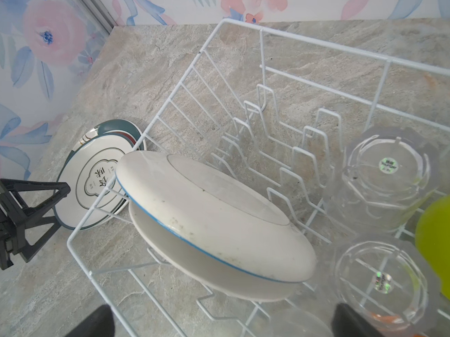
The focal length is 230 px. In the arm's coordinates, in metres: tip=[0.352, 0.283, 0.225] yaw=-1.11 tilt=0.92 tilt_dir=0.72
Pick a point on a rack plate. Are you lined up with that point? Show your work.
Rack plate: pixel (215, 227)
Where the gripper would land if it went straight down: (277, 301)
Offset right in the image ≈ -0.013 m
Offset up in the image ≈ 0.043 m
Image right, in the arm's axes = (cos(yaw), sin(yaw)) = (cos(-1.11), sin(-1.11)) = (0.445, -0.896)
Image up, in the arm's axes = (-sin(yaw), cos(yaw)) = (0.896, 0.445)
Move = offset right × image right + offset up × image up = -0.013 × (0.445, -0.896) + 0.043 × (0.896, 0.445) = (0.033, 0.031) m
Target = tip + move = (0.352, 0.283) + (0.033, 0.031) = (0.385, 0.314) m
Distance to move = √(0.033² + 0.031²) = 0.045 m
Lined up (within 0.02 m)? 0.045 ≥ 0.02, so no
